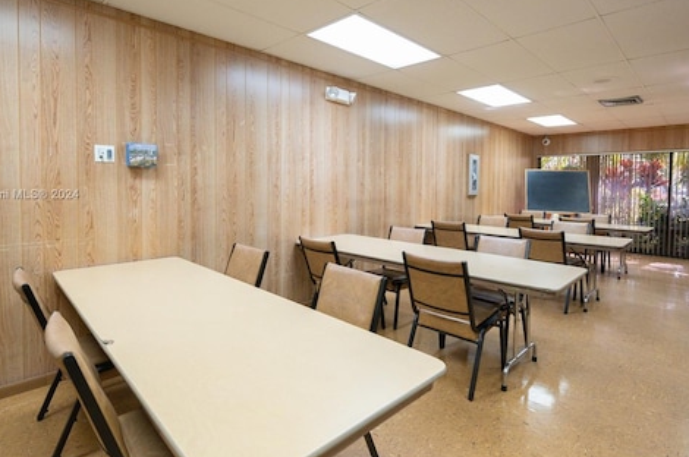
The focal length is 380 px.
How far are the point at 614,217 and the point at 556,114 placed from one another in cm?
308

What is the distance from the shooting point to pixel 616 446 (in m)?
1.96

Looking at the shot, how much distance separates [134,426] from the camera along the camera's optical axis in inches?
56.8

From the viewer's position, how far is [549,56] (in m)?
3.22

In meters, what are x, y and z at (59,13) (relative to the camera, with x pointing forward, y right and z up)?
(2.35, -1.79, 1.36)

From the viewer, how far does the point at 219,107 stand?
314cm

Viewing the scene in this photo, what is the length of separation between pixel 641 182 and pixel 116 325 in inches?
344

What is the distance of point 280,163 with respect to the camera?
364 centimetres

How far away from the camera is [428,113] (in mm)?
5341

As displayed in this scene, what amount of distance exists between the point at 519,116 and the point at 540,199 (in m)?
2.07

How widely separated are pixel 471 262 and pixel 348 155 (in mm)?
1991

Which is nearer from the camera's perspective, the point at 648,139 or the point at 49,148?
the point at 49,148

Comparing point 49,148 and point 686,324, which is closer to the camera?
point 49,148

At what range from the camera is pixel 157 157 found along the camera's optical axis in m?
2.84

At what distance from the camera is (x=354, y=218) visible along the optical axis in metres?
4.45

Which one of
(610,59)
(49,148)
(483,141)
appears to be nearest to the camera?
(49,148)

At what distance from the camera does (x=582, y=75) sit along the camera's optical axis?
12.2ft

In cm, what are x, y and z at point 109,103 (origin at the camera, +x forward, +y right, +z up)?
(260, -160, 87)

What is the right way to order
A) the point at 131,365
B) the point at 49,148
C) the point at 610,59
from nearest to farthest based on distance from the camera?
the point at 131,365, the point at 49,148, the point at 610,59

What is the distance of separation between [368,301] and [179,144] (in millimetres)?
2067

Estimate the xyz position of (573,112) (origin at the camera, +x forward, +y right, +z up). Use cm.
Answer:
(554, 355, 181)

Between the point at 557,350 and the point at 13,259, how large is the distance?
3817 millimetres

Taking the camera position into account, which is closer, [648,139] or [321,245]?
[321,245]
